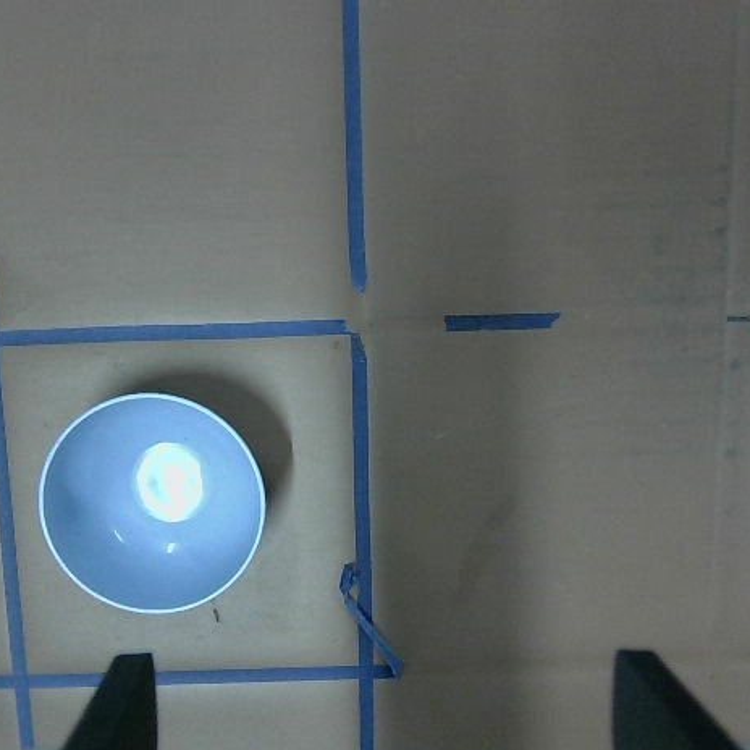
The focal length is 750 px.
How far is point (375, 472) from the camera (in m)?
0.498
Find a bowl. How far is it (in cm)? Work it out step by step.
Pixel: (152, 492)
Edge pixels: (72, 423), (232, 583)
Apparent size = sqrt((232 - 72)^2 + (583 - 423)^2) = 226 px
Actual size ≈ 13.6 cm
Depth = focal length * actual size / apparent size = 750 * 13.6 / 226 = 45.1 cm
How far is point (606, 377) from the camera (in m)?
0.487
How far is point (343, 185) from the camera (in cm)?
47.1
